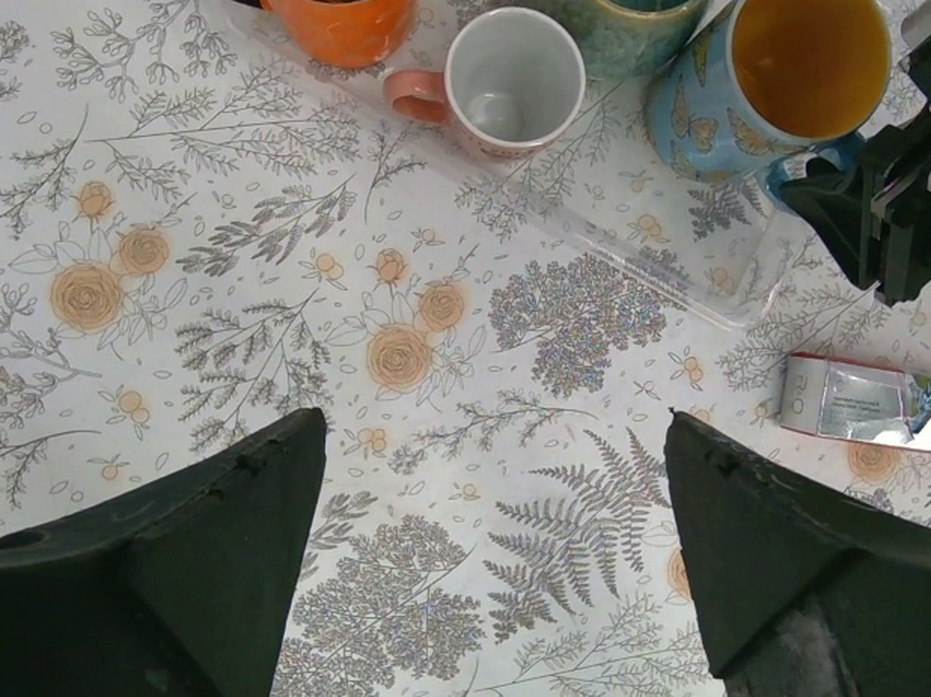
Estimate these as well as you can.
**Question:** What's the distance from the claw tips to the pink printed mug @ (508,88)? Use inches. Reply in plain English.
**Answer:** 11.7 inches.

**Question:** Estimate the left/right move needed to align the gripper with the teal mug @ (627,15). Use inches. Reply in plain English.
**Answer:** I'd say 2.5 inches right.

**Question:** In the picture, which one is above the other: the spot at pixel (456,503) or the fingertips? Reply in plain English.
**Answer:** The fingertips appear above the spot at pixel (456,503) in the picture.

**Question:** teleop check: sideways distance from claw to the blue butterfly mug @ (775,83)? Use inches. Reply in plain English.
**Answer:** About 6.3 inches right, I think.

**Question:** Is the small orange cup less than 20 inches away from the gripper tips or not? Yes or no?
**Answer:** yes

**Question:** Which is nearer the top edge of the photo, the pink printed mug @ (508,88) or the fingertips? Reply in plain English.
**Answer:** The pink printed mug @ (508,88) is nearer the top of the photo than the fingertips.

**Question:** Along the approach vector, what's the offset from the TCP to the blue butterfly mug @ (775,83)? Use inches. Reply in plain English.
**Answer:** Looks like 10.7 inches.

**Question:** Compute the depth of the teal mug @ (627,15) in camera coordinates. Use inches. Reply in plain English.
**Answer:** The camera is 12.5 inches from the teal mug @ (627,15).

